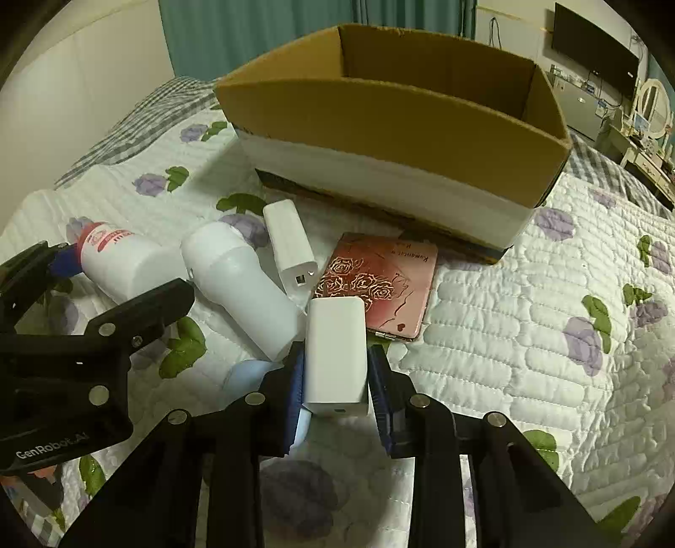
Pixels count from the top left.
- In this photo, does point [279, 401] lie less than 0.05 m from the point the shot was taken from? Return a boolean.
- False
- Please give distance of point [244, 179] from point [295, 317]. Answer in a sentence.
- Point [295, 317] lies at a distance from point [244, 179] of about 159 mm.
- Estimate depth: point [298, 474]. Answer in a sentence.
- Looking through the camera, point [298, 474] is about 102 mm away.
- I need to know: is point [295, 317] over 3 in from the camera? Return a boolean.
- True
